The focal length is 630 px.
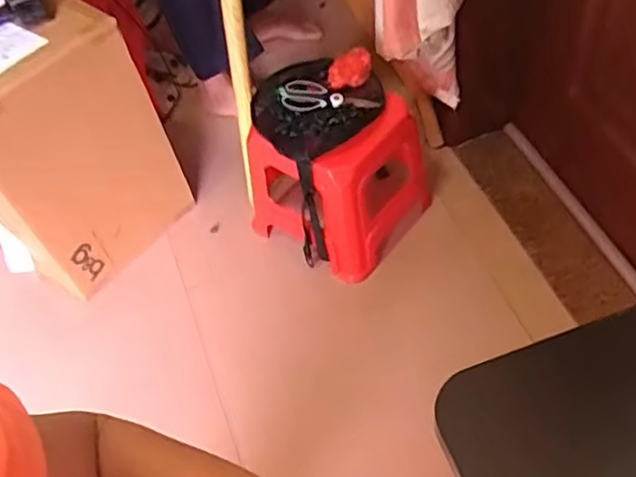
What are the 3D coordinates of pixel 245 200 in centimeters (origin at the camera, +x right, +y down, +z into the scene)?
(-15.9, -7.7, 151.4)

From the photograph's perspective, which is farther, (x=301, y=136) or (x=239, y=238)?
(x=239, y=238)

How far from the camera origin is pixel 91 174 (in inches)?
52.32

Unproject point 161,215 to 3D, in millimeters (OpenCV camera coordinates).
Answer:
(-353, -40, 1538)

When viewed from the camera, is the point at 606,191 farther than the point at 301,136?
Yes

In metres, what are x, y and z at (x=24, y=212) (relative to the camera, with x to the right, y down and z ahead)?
(-0.534, -0.036, 1.260)

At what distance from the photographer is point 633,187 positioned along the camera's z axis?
4.462 feet

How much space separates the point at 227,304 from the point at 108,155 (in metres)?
0.398

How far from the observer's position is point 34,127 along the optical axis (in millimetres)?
1191

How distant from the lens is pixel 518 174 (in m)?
1.486

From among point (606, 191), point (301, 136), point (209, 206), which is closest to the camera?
point (301, 136)

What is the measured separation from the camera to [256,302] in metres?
1.465

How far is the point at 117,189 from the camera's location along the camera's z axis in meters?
1.416

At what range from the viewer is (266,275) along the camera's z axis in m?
1.444

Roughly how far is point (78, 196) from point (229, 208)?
347 mm

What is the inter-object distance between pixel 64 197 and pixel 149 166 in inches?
9.67

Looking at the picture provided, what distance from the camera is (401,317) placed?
4.305 ft

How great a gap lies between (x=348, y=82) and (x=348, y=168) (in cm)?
20.1

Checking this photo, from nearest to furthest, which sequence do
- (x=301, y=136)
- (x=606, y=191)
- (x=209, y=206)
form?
1. (x=301, y=136)
2. (x=606, y=191)
3. (x=209, y=206)

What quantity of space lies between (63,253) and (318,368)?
0.566m

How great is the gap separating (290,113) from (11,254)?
65.6 cm

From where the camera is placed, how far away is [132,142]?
55.79 inches
